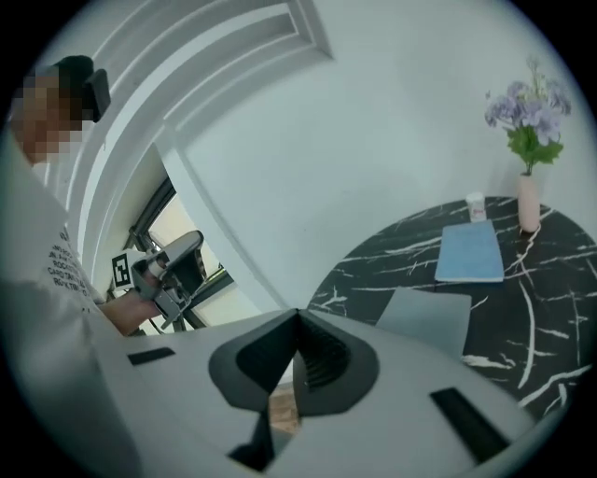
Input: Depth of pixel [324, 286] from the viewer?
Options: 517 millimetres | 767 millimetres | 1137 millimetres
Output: 517 millimetres
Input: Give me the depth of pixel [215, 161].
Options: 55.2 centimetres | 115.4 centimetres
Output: 55.2 centimetres
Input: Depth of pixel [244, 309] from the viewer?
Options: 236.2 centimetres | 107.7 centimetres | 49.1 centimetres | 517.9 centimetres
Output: 107.7 centimetres
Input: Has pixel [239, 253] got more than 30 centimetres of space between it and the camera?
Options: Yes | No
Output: Yes
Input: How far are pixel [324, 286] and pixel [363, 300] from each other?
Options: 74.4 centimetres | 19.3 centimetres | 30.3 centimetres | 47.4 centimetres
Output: 19.3 centimetres
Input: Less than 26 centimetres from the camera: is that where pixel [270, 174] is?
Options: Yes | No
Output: No
